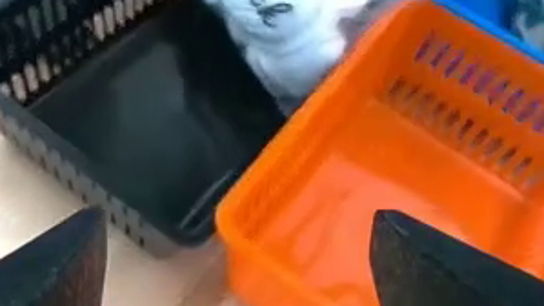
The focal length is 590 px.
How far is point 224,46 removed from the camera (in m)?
0.286

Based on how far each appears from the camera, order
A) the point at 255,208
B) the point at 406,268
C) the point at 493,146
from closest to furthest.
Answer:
1. the point at 406,268
2. the point at 255,208
3. the point at 493,146

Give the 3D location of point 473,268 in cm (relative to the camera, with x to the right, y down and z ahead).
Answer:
(2.7, 1.5, 8.5)

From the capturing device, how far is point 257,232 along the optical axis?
0.232m

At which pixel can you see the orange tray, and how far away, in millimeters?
(457, 166), 282 millimeters

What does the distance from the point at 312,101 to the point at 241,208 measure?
48mm

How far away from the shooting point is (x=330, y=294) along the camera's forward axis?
0.228 metres

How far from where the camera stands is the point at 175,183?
23.5 cm

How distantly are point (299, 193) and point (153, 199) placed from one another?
2.38 inches

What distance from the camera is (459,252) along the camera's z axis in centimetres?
9.1

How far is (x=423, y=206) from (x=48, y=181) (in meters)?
0.156

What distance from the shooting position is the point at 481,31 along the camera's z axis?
0.839ft

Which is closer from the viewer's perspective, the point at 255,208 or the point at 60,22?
the point at 255,208

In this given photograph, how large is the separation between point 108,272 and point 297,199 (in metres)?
0.082

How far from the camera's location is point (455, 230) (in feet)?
0.856

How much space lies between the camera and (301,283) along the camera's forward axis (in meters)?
0.166

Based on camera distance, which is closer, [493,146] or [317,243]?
[317,243]

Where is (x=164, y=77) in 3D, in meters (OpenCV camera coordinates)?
(-0.049, -0.034, 0.264)
